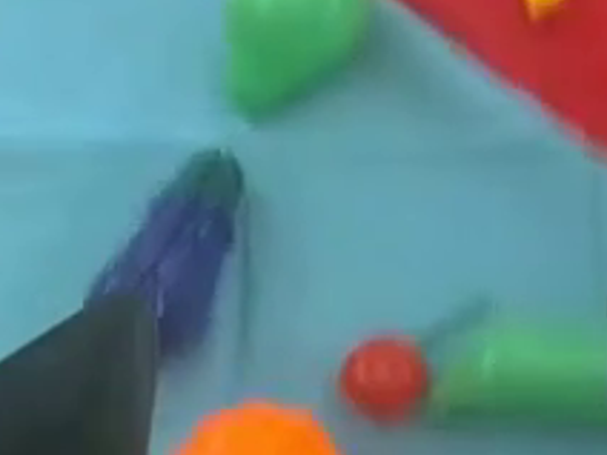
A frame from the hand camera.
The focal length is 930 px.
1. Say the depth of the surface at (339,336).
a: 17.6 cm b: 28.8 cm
b
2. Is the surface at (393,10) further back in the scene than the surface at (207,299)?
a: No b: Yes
b
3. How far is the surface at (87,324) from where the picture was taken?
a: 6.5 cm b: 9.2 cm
b
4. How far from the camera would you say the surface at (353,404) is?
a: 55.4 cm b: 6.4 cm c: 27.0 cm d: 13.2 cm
c
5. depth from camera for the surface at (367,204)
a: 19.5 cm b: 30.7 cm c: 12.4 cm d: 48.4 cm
b
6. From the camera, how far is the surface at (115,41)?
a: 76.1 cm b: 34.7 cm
b
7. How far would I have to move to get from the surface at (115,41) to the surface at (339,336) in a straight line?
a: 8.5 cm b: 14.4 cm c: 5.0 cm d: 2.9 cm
b
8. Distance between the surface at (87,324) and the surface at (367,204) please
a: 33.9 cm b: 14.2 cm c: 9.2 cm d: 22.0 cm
d
